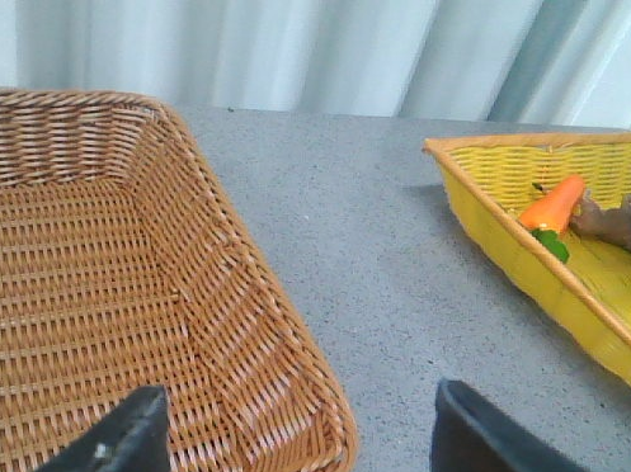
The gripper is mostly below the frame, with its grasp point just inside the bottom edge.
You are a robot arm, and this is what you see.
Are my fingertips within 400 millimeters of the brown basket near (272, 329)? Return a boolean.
true

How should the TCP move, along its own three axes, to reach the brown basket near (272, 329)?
left by 11 millimeters, down by 68 millimeters and forward by 202 millimeters

